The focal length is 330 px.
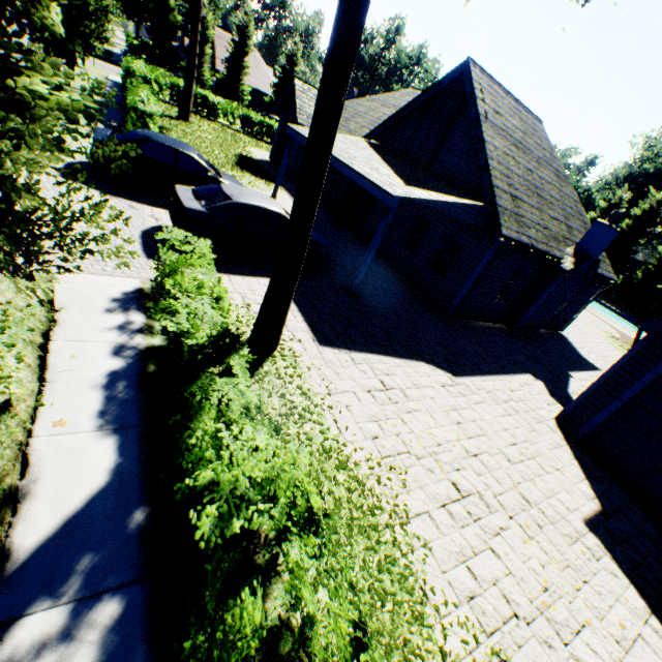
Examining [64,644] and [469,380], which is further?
[469,380]

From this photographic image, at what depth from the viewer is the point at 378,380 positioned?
24.8ft

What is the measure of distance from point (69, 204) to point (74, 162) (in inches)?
377

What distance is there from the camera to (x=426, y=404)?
297 inches

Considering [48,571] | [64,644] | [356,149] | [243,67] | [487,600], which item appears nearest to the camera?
[64,644]

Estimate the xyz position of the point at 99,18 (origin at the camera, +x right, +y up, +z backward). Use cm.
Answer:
(-1197, 1620, -1714)

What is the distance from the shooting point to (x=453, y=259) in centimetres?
1249

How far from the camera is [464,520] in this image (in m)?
5.36

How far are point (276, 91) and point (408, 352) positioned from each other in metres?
49.3

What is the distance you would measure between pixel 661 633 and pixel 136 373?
29.6ft

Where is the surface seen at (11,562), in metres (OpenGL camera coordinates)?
(-2.80, -2.03, -2.91)

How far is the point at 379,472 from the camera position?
215 inches

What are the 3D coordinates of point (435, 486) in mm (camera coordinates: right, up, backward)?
(1805, -2677, -5691)

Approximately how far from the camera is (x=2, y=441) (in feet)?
11.7

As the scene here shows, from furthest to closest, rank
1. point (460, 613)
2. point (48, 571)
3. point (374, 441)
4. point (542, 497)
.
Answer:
point (542, 497)
point (374, 441)
point (460, 613)
point (48, 571)

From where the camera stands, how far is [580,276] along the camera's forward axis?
548 inches

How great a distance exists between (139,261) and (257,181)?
12.1m

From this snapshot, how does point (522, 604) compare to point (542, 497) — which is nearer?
point (522, 604)

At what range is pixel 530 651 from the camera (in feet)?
13.6

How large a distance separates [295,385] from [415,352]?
437 centimetres

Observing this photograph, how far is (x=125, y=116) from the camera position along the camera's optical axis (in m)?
13.9

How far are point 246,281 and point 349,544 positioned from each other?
21.4ft
